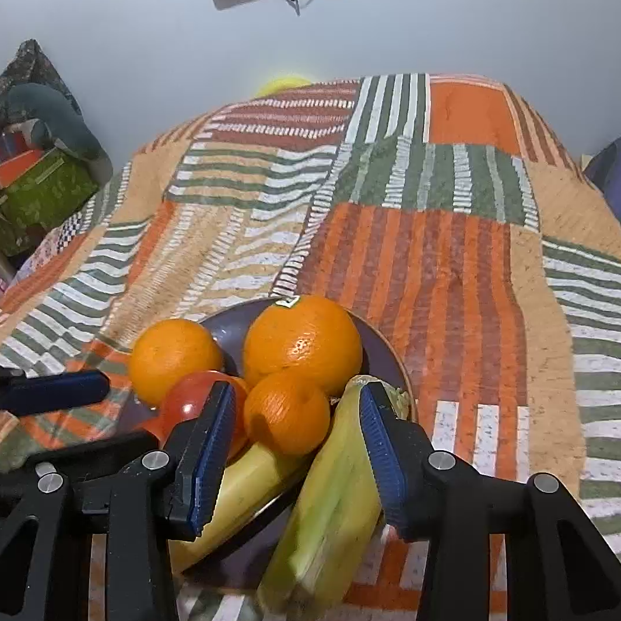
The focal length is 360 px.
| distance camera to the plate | 20 cm |
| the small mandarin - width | 4 cm |
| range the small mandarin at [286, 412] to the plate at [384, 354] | 8 cm |
